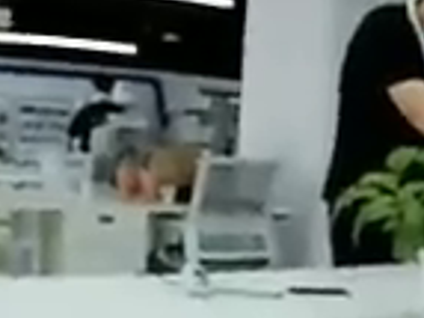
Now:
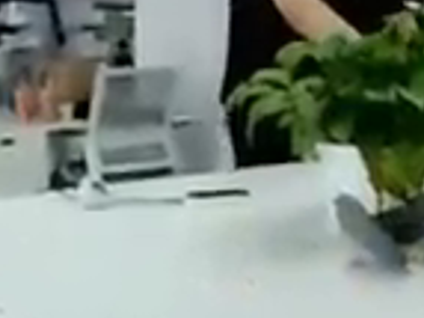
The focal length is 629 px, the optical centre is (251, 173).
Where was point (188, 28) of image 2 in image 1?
[291, 118]
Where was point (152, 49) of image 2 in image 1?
[255, 138]
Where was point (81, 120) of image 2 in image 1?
[182, 204]
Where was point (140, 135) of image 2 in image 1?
[240, 224]
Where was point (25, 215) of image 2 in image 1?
[124, 295]
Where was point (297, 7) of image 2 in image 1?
[415, 101]
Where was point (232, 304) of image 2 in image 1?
out of view
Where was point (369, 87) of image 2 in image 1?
out of view
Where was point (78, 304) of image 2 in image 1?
out of view
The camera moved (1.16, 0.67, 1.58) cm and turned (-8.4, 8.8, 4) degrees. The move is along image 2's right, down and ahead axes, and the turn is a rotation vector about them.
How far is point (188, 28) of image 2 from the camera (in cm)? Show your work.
Same point in image 1: (291, 118)
Lens distortion: small
With the camera's turn undone = (291, 118) rotated by (8.4, -8.8, -4) degrees = (187, 23)
Parallax in y = 23 - 28 = -5 px, too small to triangulate
Depth ≈ 341.8 cm
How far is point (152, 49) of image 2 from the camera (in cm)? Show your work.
Same point in image 1: (255, 138)
Lens distortion: small
With the camera's turn undone = (255, 138) rotated by (8.4, -8.8, -4) degrees = (151, 46)
Parallax in y = 46 - 49 = -3 px, too small to triangulate
Depth ≈ 375.4 cm
